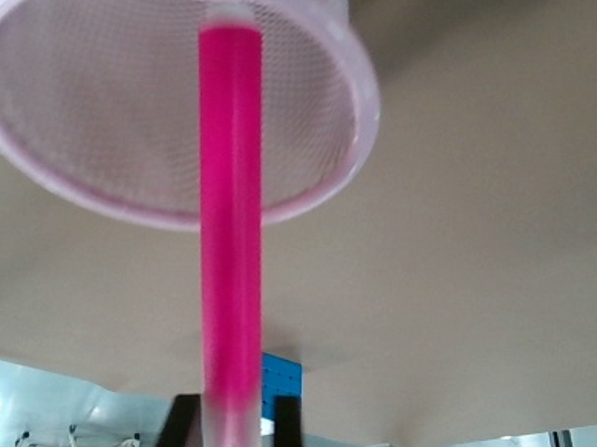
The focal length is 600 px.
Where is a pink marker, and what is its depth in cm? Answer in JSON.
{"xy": [228, 32], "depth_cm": 12.2}
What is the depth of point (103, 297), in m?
0.454
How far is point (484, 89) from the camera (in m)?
0.248
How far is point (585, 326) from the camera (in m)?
0.467
